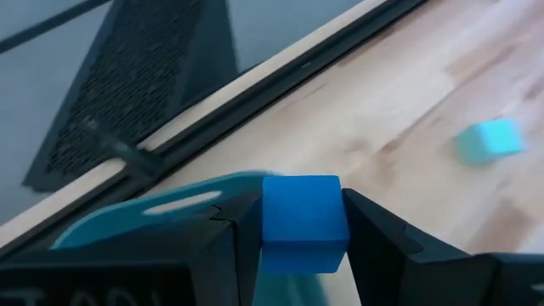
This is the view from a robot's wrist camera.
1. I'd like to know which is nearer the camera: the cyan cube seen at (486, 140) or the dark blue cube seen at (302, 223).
The dark blue cube.
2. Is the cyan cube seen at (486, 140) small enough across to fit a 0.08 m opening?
Yes.
